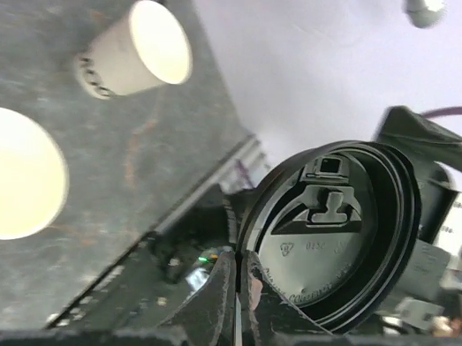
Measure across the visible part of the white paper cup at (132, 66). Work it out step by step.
True span: about 12.9 cm
Endpoints: (99, 97), (179, 23)
Span in pixels = sqrt((179 - 99)^2 + (97 - 23)^2) = 109 px
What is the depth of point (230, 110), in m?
0.74
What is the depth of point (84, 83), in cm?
44.3
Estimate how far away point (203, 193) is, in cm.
62.1
